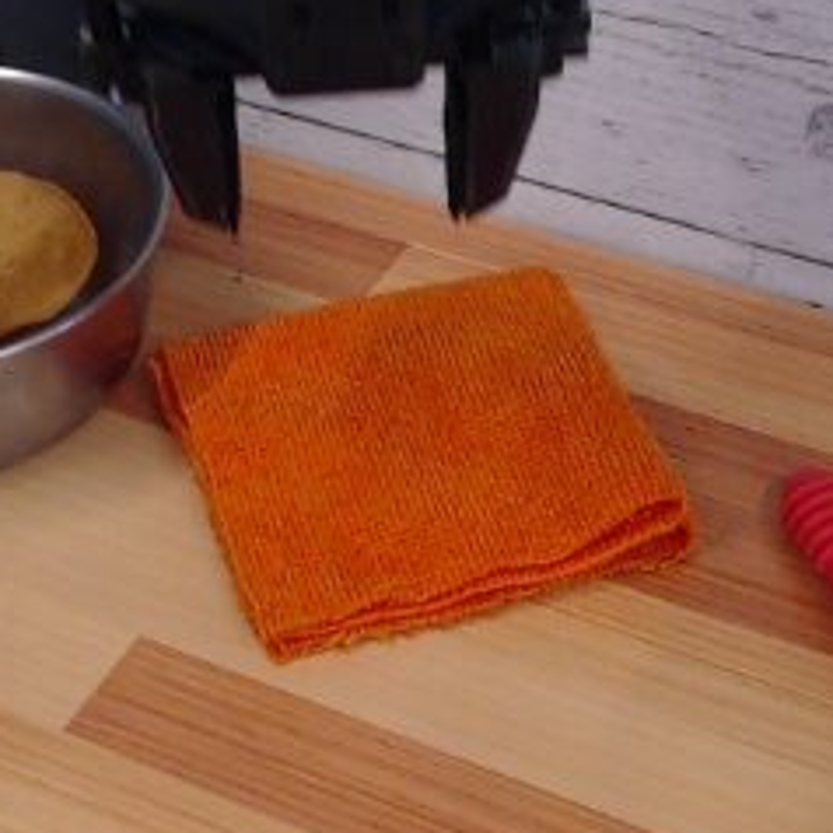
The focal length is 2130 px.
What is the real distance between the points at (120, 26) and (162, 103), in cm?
1.7
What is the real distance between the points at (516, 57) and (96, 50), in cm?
8.3
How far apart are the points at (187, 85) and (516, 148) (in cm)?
7.0
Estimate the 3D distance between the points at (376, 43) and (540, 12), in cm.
5.6
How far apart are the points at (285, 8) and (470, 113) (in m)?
0.065
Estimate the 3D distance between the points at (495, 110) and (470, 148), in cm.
1.2
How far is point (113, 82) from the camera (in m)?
0.430
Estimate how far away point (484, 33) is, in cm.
42.5
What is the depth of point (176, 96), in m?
0.422
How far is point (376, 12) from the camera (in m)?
0.380
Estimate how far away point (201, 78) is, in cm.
41.8
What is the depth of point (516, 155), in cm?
44.3
